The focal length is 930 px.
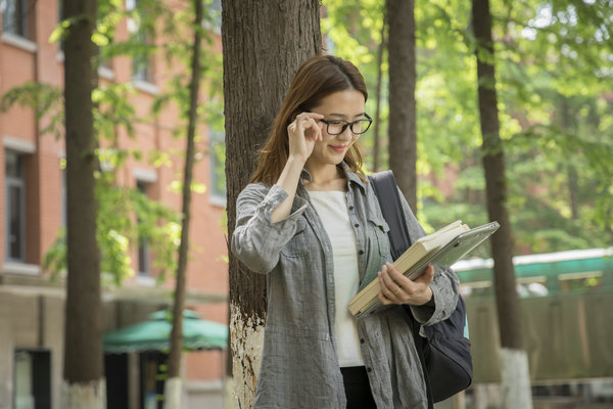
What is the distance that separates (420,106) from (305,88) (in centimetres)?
1698

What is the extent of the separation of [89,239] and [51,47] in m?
10.1

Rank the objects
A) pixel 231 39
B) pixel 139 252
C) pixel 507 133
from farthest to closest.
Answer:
1. pixel 139 252
2. pixel 507 133
3. pixel 231 39

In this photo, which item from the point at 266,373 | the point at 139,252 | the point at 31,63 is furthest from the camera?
the point at 139,252

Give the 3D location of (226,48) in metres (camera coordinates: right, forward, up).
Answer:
(-0.37, 4.28, 0.72)

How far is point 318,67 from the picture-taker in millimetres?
3312

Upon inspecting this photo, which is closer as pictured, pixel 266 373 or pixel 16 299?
pixel 266 373

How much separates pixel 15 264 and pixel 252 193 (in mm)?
16059

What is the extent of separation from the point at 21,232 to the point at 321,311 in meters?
16.9

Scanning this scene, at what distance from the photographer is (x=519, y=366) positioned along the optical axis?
13.1m

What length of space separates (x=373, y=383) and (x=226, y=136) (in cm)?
152

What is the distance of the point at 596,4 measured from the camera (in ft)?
41.1

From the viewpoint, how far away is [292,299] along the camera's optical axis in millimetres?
3127

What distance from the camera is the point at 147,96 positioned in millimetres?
23250

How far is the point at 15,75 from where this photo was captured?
62.0ft

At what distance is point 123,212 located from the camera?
49.2 feet

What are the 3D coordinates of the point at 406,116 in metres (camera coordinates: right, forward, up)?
(1.04, 9.66, 0.92)

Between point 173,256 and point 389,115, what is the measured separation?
25.8 ft

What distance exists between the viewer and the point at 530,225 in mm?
36125

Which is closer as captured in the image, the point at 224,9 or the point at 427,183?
the point at 224,9

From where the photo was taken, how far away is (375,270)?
126 inches

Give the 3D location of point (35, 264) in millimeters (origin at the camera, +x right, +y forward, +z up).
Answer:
(-5523, 18891, -1217)

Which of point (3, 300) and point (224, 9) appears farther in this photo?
point (3, 300)
